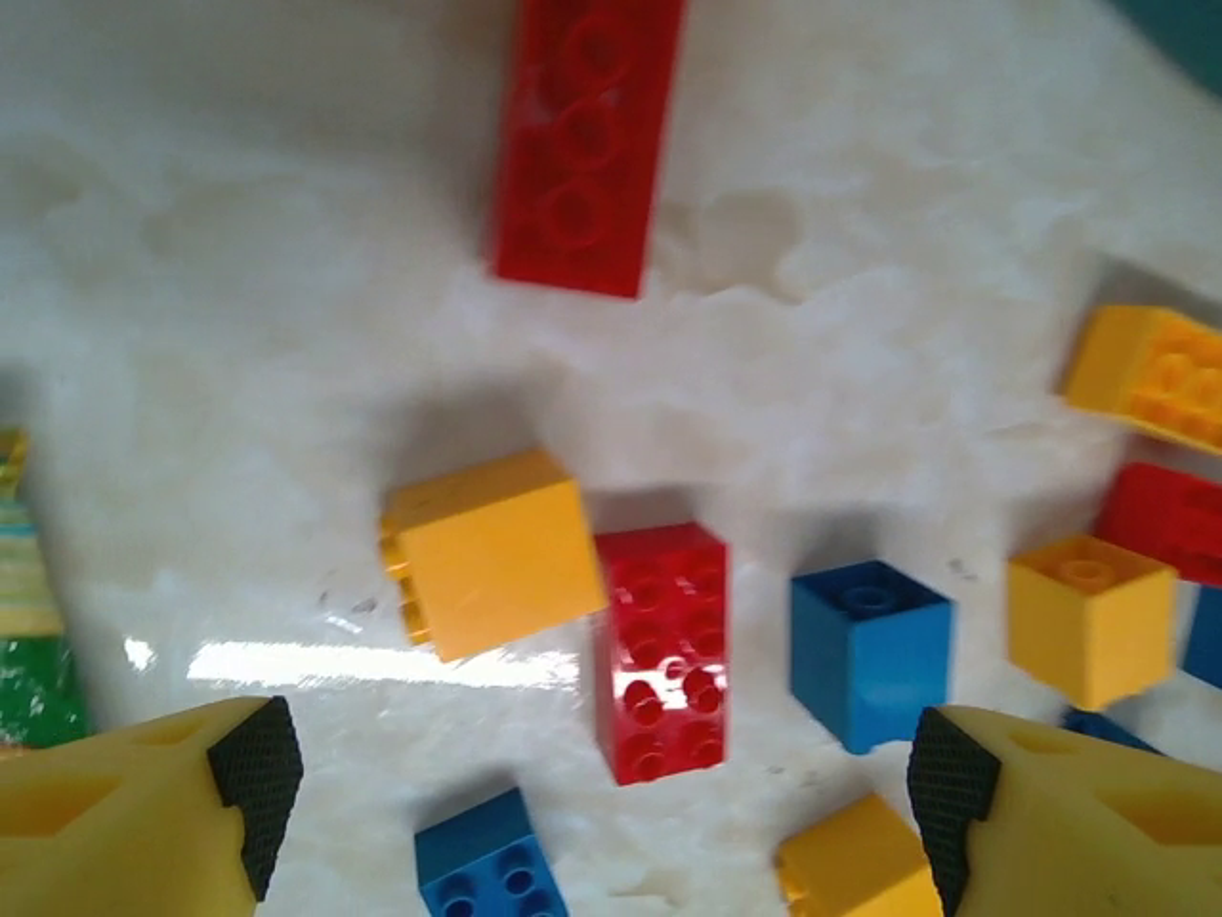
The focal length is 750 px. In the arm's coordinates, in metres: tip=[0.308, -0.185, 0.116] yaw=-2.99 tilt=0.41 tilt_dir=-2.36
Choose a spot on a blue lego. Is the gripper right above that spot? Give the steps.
Blue lego: pixel (867, 629)
Going straight down, the gripper lands at: (496, 561)
Offset right in the image ≈ 0.094 m
Offset up in the image ≈ -0.027 m
Image right, in the arm's axes = (cos(yaw), sin(yaw)) = (cos(-2.99), sin(-2.99)) = (-0.989, -0.151)
Image up, in the arm's axes = (-sin(yaw), cos(yaw)) = (0.151, -0.989)
Move = offset right * image right + offset up * image up = 0.094 * (-0.989, -0.151) + (-0.027) * (0.151, -0.989) = (-0.097, 0.013) m
Target = tip + move = (0.308, -0.185) + (-0.097, 0.013) = (0.211, -0.172) m
Distance to move = sqrt((-0.097)^2 + 0.013^2) = 0.098 m
Lined up (within 0.02 m)? 0.098 >= 0.02, so no
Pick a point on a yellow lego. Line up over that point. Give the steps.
Yellow lego: pixel (485, 543)
Going straight down, the gripper lands at: (496, 561)
Offset right in the image ≈ -0.001 m
Offset up in the image ≈ 0.004 m
Image right, in the arm's axes = (cos(yaw), sin(yaw)) = (cos(-2.99), sin(-2.99)) = (-0.989, -0.151)
Image up, in the arm's axes = (-sin(yaw), cos(yaw)) = (0.151, -0.989)
Move = offset right * image right + offset up * image up = -0.001 * (-0.989, -0.151) + 0.004 * (0.151, -0.989) = (0.002, -0.004) m
Target = tip + move = (0.308, -0.185) + (0.002, -0.004) = (0.310, -0.189) m
Distance to move = sqrt(0.002^2 + (-0.004)^2) = 0.004 m
Lined up to begin with (within 0.02 m)? 0.004 < 0.02, so yes
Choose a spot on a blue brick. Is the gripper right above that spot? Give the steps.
Blue brick: pixel (1203, 658)
Going straight down, the gripper lands at: (496, 561)
Offset right in the image ≈ 0.260 m
Offset up in the image ≈ -0.071 m
Image right, in the arm's axes = (cos(yaw), sin(yaw)) = (cos(-2.99), sin(-2.99)) = (-0.989, -0.151)
Image up, in the arm's axes = (-sin(yaw), cos(yaw)) = (0.151, -0.989)
Move = offset right * image right + offset up * image up = 0.260 * (-0.989, -0.151) + (-0.071) * (0.151, -0.989) = (-0.268, 0.031) m
Target = tip + move = (0.308, -0.185) + (-0.268, 0.031) = (0.040, -0.154) m
Distance to move = sqrt((-0.268)^2 + 0.031^2) = 0.270 m
Lined up (within 0.02 m)? 0.270 >= 0.02, so no
